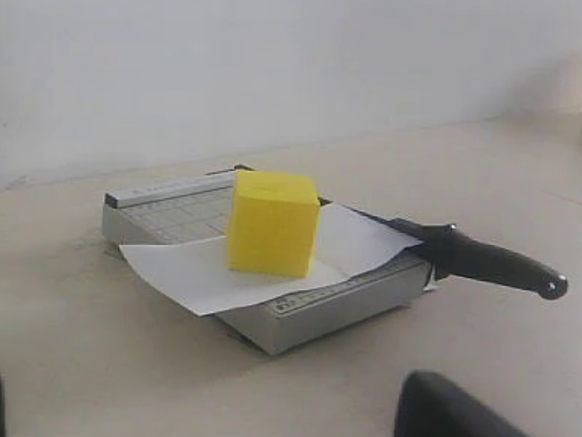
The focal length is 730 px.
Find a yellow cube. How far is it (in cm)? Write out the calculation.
Position in the image: (272, 220)
Edges: (267, 273), (279, 173)
Size in the image = √((279 - 267)² + (273 - 173)²) = 101 px
True size ≈ 8.0 cm
Depth = focal length · true size / size in the image = 730 · 8.0 / 101 = 57.8 cm
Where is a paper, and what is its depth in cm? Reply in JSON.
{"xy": [354, 245], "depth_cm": 61.5}
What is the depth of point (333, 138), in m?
1.02
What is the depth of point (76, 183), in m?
0.77
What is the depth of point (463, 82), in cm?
113.6
